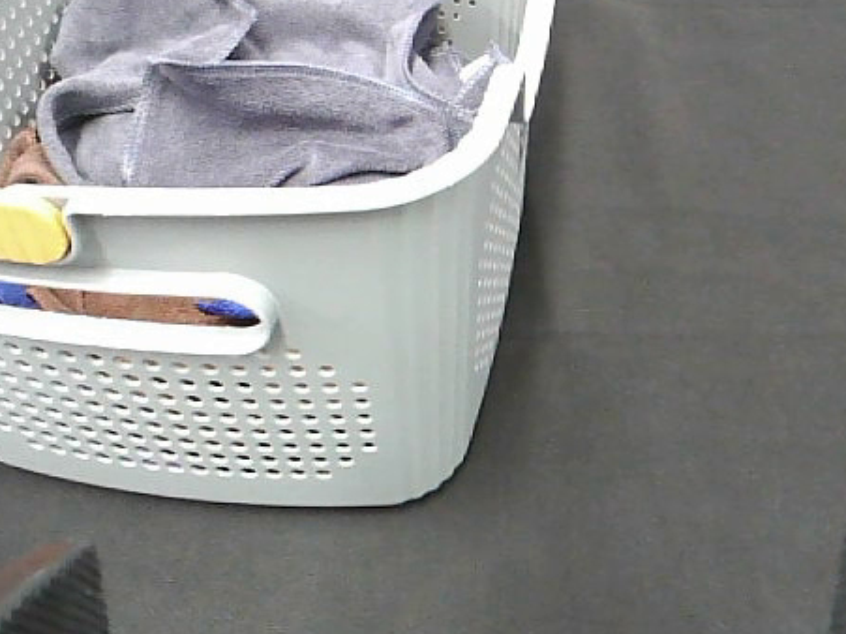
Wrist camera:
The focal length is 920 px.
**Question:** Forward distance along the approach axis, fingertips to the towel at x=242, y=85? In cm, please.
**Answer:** 34.6 centimetres

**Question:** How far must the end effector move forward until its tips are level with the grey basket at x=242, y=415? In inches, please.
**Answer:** 8.4 inches

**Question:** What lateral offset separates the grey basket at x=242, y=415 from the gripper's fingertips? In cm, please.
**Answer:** left 8.0 centimetres

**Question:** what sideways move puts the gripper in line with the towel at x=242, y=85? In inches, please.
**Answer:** left 3.9 inches

